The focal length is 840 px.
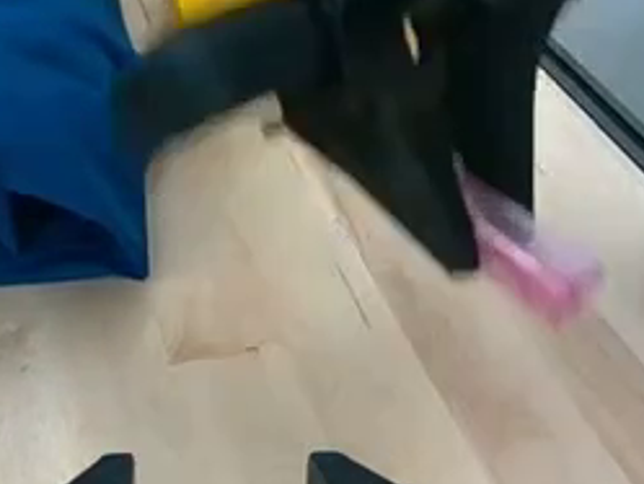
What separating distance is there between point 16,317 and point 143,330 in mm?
51

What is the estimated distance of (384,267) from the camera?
0.354m

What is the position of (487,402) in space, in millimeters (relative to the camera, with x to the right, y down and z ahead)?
(57, 58, 312)

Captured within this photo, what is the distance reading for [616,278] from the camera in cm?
36.3

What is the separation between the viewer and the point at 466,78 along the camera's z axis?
0.890 feet

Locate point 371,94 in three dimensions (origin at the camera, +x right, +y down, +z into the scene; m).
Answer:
(0.012, -0.039, 0.239)

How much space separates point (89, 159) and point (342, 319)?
0.376ft

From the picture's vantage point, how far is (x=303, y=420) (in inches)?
11.67

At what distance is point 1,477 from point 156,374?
0.068 m

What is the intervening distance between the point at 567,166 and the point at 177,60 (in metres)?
0.252

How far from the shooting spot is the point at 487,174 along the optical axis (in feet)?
0.918

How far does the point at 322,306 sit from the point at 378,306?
22 mm

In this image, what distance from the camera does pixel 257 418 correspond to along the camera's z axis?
29.5cm

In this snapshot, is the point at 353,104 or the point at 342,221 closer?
the point at 353,104

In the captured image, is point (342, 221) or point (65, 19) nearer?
point (65, 19)

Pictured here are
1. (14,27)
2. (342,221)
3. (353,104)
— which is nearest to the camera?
(353,104)

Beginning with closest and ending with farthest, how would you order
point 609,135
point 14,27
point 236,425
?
point 236,425 → point 14,27 → point 609,135

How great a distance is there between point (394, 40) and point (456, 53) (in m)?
0.041

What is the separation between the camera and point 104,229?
314 mm

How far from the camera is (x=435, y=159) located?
0.250 m

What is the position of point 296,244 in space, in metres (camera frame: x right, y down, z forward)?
(-0.012, 0.002, 0.359)

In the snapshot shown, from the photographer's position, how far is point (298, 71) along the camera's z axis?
22.4cm

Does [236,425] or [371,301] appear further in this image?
[371,301]
